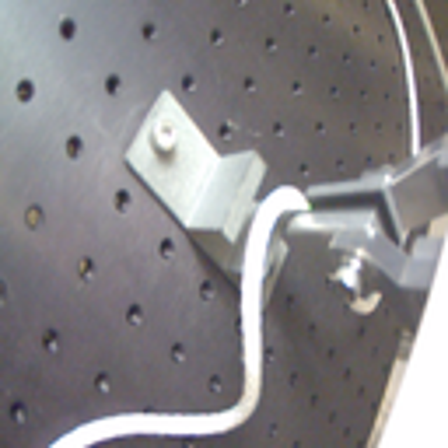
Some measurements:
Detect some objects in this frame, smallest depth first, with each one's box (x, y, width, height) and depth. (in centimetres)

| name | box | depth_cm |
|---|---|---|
| metal screw | [150, 119, 28, 35] | 14.1 |
| silver metal bracket | [126, 91, 161, 207] | 14.7 |

